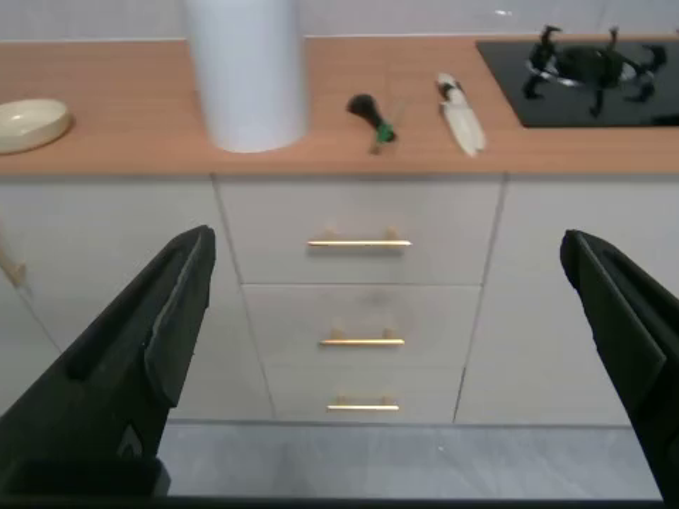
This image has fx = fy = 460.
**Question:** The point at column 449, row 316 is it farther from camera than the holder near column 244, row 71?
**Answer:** yes

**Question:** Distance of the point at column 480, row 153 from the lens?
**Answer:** The point at column 480, row 153 sits about 0.566 m away.

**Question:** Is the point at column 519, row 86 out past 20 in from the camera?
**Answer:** yes

